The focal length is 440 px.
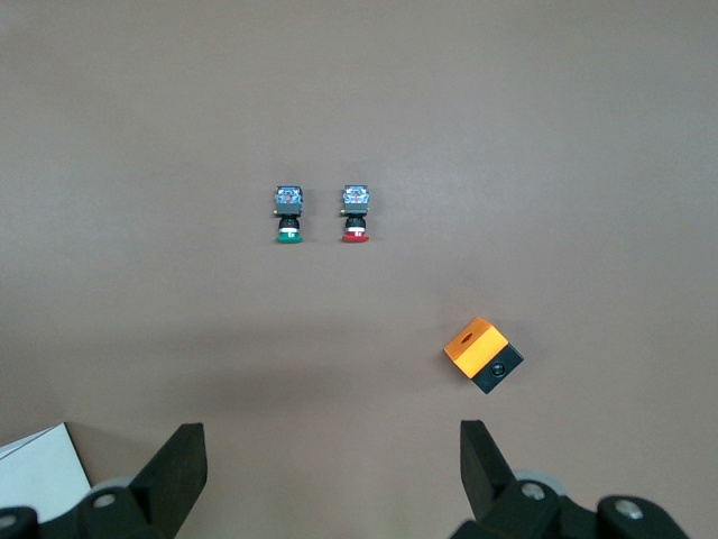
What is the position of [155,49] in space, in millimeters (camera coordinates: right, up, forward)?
(-302, 324, 629)

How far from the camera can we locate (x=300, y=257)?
64.9 cm

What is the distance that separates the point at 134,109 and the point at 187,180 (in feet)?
0.43

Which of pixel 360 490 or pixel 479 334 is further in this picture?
pixel 360 490

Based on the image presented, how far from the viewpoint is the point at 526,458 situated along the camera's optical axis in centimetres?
66.8

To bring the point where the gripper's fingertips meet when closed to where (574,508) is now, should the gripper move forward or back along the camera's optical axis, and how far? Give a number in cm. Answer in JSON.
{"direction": "back", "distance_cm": 5.7}

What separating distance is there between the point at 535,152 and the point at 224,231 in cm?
47.6

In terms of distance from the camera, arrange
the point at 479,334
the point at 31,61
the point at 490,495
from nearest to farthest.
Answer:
the point at 490,495 → the point at 479,334 → the point at 31,61

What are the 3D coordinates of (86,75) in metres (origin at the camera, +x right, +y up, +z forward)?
(-0.404, 0.287, 0.632)

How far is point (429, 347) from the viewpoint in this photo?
25.89 inches

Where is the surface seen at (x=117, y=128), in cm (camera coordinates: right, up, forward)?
(-36.2, 21.1, 63.7)

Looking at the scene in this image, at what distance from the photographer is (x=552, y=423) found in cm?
66.4

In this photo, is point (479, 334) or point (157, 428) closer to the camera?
point (479, 334)

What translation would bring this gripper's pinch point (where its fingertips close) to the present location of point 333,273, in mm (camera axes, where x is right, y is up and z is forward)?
(-31, 57, 487)

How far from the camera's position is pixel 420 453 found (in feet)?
2.19

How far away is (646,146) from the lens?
2.091 feet

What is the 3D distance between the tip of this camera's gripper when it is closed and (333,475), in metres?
0.57

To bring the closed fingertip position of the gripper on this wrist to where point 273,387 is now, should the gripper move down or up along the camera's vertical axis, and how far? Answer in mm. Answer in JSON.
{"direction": "down", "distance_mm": 118}

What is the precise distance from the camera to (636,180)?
2.101ft

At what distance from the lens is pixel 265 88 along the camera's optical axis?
2.077 feet

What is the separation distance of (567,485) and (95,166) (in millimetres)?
868

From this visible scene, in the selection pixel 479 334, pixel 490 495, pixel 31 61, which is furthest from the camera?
pixel 31 61

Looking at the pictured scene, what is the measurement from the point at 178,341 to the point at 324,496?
330mm

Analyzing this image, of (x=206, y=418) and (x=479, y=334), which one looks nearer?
(x=479, y=334)

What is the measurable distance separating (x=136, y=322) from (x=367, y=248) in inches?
14.49

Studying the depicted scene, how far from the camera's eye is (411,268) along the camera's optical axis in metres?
0.65

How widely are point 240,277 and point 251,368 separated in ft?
0.46
